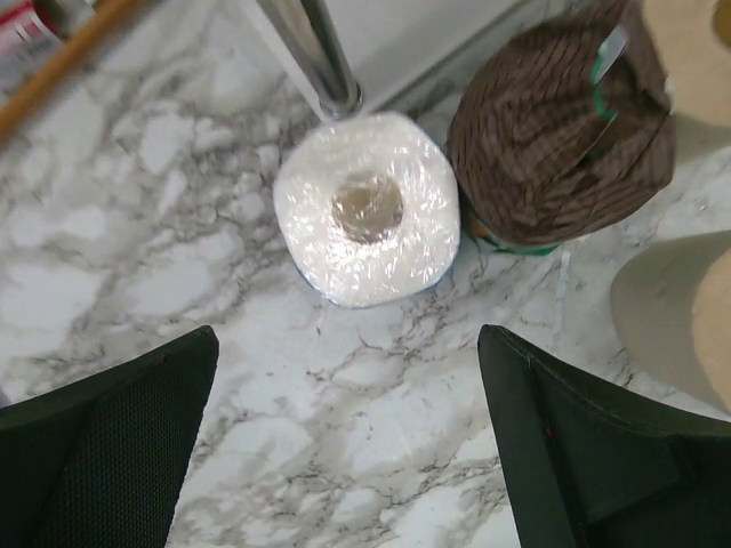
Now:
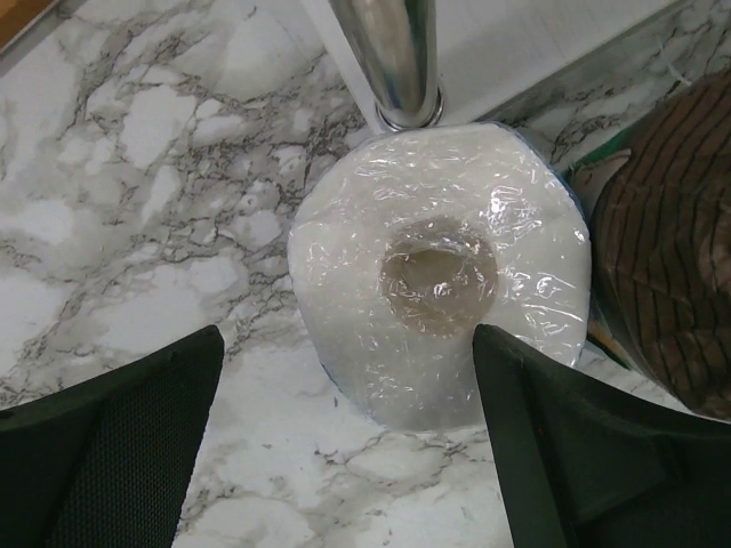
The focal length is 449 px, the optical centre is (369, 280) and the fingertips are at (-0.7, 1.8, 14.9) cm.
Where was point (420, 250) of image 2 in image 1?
[354, 189]
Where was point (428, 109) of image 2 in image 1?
[353, 97]
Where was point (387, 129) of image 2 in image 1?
[330, 117]
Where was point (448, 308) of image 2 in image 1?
[375, 224]
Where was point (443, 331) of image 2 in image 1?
[375, 240]
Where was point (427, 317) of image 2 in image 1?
[364, 231]
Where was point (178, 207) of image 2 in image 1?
[186, 199]
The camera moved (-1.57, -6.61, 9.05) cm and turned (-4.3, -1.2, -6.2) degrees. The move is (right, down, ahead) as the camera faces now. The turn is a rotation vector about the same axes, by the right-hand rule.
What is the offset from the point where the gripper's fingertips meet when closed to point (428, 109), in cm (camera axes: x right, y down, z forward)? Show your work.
In image 1: (353, 97)
Lens distortion: small
Without the rotation = (353, 97) rotated by (4.3, 1.2, 6.2) degrees = (384, 56)
Parallax in y = 56 − 109 = -53 px
Pixels from centre = 56 − 280 = -224 px
Depth = (focal length × move down − pixels from centre × move ahead) ÷ parallax = (449 × (-6.61) − (-224) × 9.05) ÷ (-53) = (-2967.89 − (-2027.2)) ÷ (-53) = -940.69 ÷ (-53) = 17.7 cm
Right of the camera = (x − centre x) × depth ÷ focal length = (428 − 369) × 17.7 ÷ 449 = 2.3 cm
Down from the camera = (y − centre y) × depth ÷ focal length = (109 − 280) × 17.7 ÷ 449 = -6.7 cm
From the fingertips = (right, down, depth) − fingertips = (2.3, -6.7, 17.7) − (-0.7, 1.8, 14.9) = (3.0, -8.5, 2.8) cm
Between the fingers? no
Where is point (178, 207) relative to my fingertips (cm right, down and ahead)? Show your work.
In image 1: (186, 199)
Lens distortion: small
Without the rotation = (186, 199) rotated by (4.3, 1.2, 6.2) degrees = (205, 145)
Parallax in y = 145 − 207 = -62 px
Pixels from centre = 145 − 280 = -135 px
Depth = (focal length × move down − pixels from centre × move ahead) ÷ parallax = (449 × (-6.61) − (-135) × 9.05) ÷ (-62) = (-2967.89 − (-1221.75)) ÷ (-62) = -1746.14 ÷ (-62) = 28.2 cm
Right of the camera = (x − centre x) × depth ÷ focal length = (178 − 369) × 28.2 ÷ 449 = -12.0 cm
Down from the camera = (y − centre y) × depth ÷ focal length = (207 − 280) × 28.2 ÷ 449 = -4.6 cm
From the fingertips = (right, down, depth) − fingertips = (-12.0, -4.6, 28.2) − (-0.7, 1.8, 14.9) = (-11.3, -6.4, 13.3) cm
Between the fingers? no
